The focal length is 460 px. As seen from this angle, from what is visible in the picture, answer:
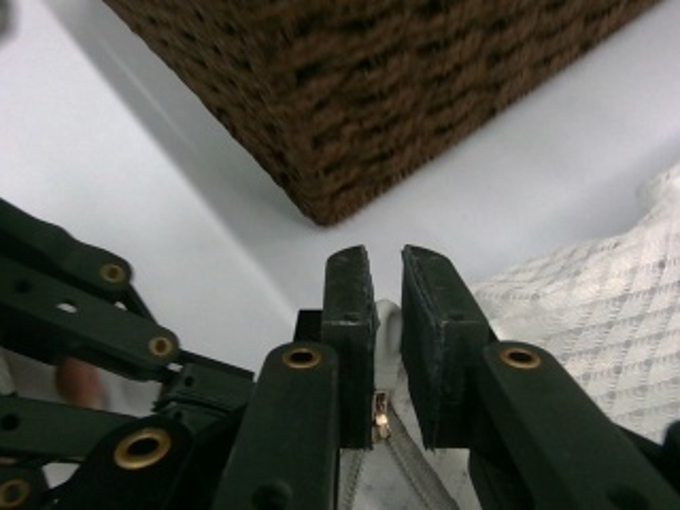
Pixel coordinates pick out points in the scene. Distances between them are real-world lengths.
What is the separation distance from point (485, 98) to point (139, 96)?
17.0cm

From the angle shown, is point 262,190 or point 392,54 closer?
point 392,54

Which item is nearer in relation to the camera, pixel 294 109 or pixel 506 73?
pixel 294 109

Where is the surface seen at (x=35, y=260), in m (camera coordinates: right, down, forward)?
(-0.071, 0.001, 0.108)

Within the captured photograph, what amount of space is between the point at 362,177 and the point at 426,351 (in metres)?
0.097

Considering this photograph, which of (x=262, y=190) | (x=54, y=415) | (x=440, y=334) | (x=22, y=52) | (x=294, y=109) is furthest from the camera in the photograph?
(x=22, y=52)

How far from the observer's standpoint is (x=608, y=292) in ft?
0.477

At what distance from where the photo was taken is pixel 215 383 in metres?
0.118

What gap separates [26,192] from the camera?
8.45 inches

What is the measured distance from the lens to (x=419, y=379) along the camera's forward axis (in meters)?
0.079

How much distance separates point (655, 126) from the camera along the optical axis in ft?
0.573

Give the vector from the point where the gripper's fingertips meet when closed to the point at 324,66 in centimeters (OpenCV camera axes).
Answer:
(-1.4, -5.6, 1.0)

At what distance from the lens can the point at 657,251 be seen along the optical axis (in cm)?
14.8

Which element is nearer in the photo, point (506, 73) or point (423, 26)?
point (423, 26)

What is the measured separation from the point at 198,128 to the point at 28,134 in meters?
0.094

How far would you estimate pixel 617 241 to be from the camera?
152mm

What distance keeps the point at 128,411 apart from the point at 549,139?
0.603 ft

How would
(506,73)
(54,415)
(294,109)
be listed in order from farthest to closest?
1. (506,73)
2. (294,109)
3. (54,415)

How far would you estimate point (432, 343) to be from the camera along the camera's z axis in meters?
0.071

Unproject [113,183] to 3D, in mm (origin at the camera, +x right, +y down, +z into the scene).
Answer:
(-102, -32, 208)

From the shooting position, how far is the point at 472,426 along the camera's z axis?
0.070 m

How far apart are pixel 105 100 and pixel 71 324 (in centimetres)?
17.1

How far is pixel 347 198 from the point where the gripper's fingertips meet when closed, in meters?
0.060

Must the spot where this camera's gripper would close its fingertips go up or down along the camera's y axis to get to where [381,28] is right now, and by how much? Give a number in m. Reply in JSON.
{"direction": "up", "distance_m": 0.068}

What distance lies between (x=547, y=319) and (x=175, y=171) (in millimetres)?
162

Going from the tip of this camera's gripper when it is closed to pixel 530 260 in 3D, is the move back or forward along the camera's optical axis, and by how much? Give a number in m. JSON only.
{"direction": "forward", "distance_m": 0.045}

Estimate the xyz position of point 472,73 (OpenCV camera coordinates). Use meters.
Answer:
(0.045, -0.062, 0.156)
